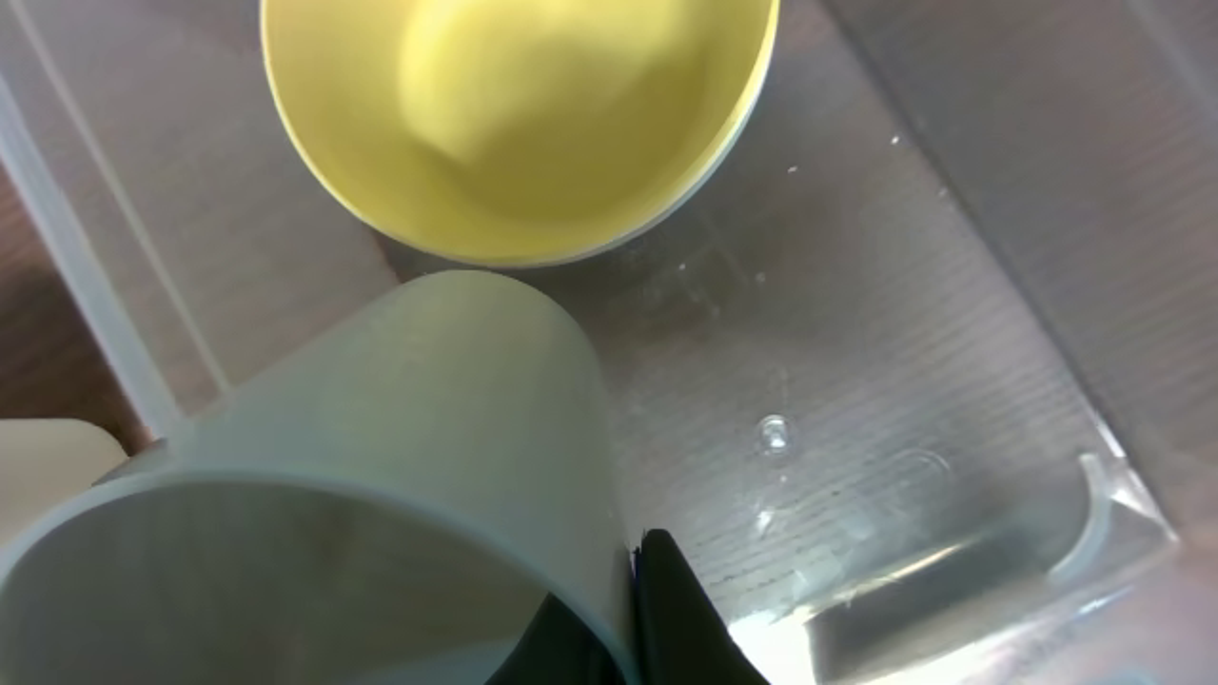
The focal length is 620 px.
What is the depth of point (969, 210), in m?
0.177
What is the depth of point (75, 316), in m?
0.235
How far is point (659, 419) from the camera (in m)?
0.195
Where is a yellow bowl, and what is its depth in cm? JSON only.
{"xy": [509, 124], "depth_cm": 18.5}
